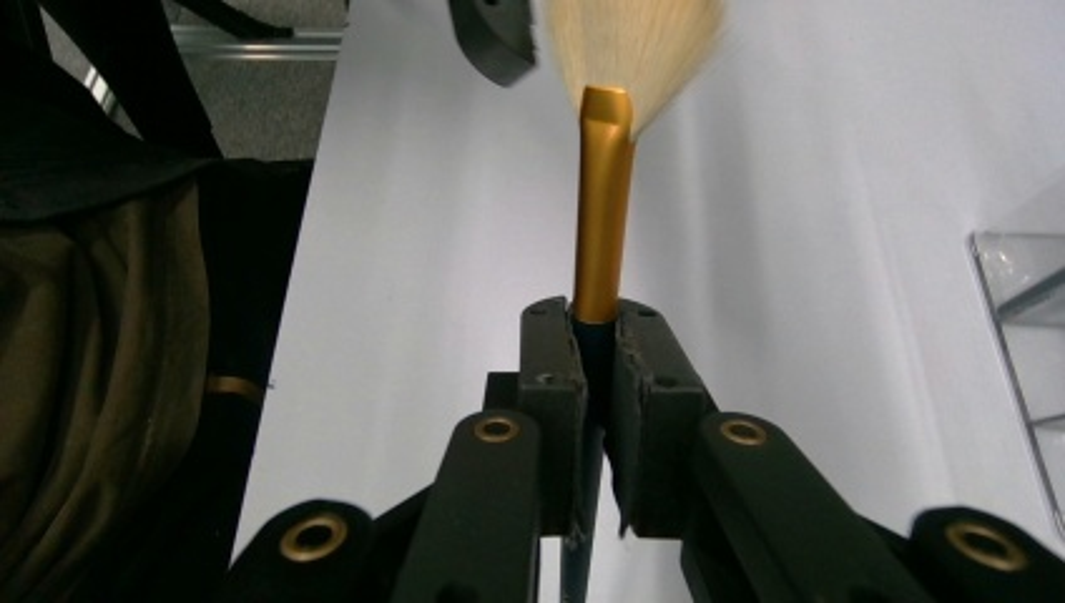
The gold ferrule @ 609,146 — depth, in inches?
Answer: 3.2 in
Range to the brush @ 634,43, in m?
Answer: 0.078 m
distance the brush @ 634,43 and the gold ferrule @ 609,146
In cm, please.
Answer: 1.5 cm
